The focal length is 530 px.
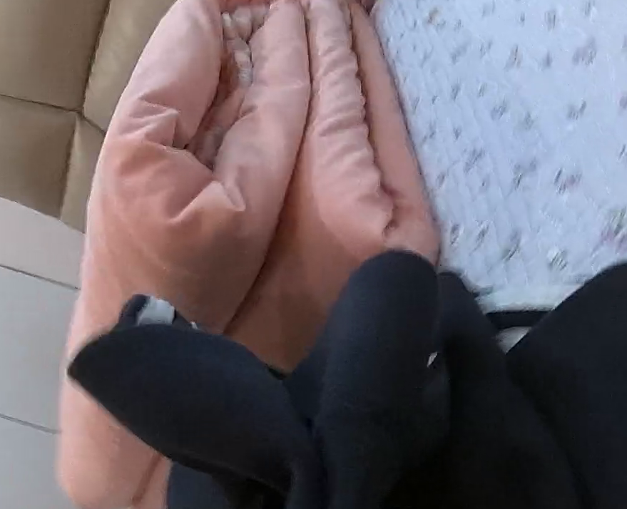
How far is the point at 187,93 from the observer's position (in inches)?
14.00

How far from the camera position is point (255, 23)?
1.690 ft

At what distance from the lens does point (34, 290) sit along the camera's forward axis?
152.9 cm

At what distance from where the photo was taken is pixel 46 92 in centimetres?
87.8

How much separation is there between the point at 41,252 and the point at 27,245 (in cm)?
5.2

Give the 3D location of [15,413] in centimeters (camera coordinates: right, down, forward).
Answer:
(-84.4, 41.6, 126.3)

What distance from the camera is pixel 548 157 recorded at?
0.212m

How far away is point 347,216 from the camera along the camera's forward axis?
11.59 inches

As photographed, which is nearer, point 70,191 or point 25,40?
point 25,40

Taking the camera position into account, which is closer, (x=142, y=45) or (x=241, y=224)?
(x=241, y=224)

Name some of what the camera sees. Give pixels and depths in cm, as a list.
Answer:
- beige padded headboard (64,45): 81.3 cm
- thick pink duvet (235,167): 31.4 cm

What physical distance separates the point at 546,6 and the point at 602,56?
7.4 centimetres

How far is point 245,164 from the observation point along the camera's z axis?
0.316m

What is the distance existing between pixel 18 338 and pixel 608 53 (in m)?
1.616

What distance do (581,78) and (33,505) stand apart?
1.463 metres

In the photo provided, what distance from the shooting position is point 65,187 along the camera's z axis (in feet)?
3.420

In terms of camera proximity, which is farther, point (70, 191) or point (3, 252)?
point (3, 252)

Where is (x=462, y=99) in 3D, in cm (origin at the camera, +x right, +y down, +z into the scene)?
(9.0, -9.7, 30.5)
